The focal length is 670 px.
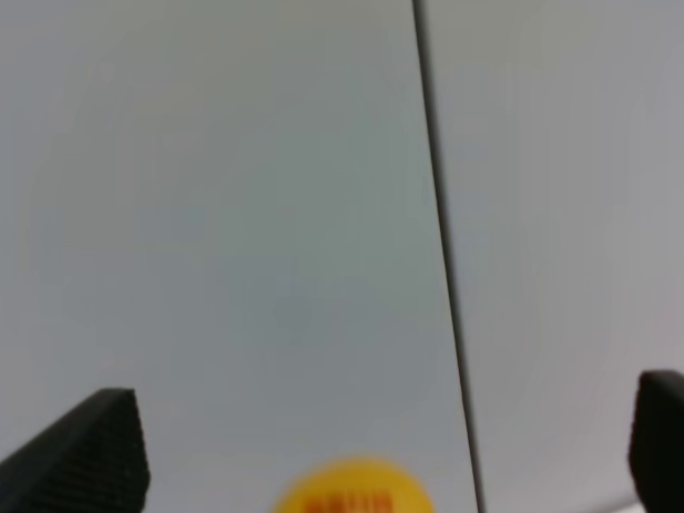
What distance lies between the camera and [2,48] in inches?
7.77

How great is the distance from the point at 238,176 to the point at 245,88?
2.9cm

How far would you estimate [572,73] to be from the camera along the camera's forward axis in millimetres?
244

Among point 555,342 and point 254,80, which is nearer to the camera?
point 254,80

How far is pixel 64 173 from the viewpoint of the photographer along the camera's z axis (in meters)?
0.214

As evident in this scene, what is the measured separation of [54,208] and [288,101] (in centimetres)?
8.2

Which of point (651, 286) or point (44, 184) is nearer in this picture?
point (44, 184)

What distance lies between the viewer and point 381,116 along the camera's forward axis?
0.773 ft

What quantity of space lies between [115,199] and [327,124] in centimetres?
7.4

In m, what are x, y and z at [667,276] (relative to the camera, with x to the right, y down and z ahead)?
(0.151, 0.009, 0.312)

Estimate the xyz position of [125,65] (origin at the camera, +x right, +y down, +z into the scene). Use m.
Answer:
(-0.066, -0.058, 0.208)

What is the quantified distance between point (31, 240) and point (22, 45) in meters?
0.060

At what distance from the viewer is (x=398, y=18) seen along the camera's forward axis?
226 millimetres

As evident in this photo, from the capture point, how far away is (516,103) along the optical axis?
0.243 m

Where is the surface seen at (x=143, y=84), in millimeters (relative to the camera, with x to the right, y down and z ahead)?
(-61, -53, 211)

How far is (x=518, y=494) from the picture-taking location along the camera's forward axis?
1.094 ft

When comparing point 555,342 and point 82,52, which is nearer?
point 82,52

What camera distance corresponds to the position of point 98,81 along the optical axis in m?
0.207

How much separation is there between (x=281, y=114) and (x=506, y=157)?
0.087 m

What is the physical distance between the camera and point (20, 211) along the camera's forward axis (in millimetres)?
214

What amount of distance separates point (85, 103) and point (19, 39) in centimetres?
2.4
